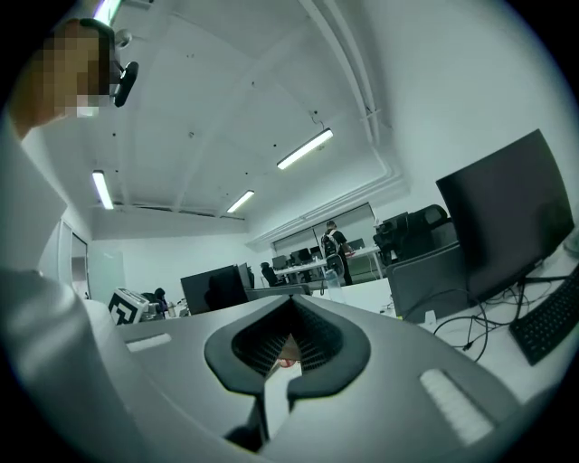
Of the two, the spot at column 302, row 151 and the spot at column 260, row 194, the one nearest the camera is the spot at column 302, row 151.
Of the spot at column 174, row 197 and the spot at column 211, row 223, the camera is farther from the spot at column 211, row 223.
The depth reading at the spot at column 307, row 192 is 4.00 m.
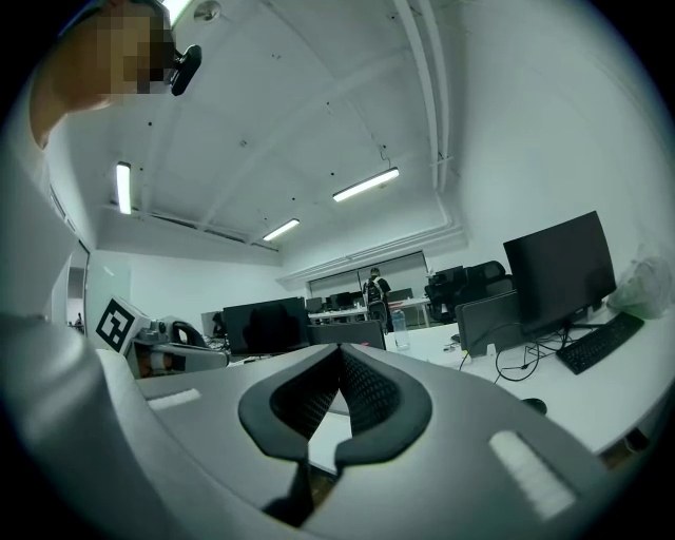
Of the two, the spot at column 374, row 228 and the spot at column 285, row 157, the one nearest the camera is the spot at column 285, row 157.
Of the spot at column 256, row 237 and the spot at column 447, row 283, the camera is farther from the spot at column 256, row 237.
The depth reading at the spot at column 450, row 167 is 2.34 m.
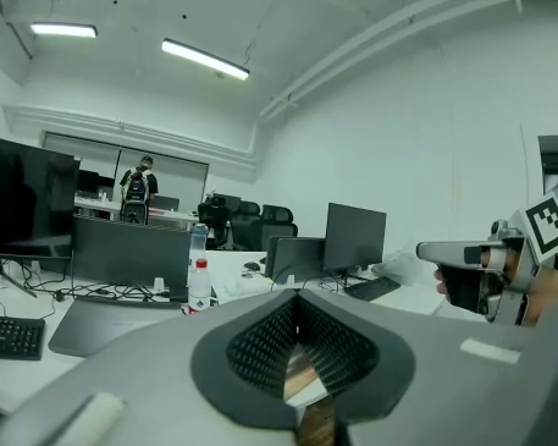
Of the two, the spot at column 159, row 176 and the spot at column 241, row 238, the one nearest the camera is the spot at column 241, row 238.
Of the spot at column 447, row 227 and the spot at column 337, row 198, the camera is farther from the spot at column 337, row 198.
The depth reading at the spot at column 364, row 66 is 1.61 m.
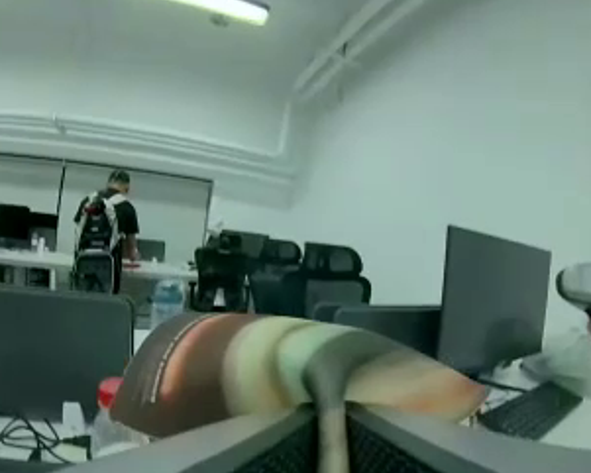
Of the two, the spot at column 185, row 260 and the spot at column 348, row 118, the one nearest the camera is the spot at column 348, row 118.
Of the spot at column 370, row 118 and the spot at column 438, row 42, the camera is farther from the spot at column 370, row 118.
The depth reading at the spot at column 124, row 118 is 3.07 m.
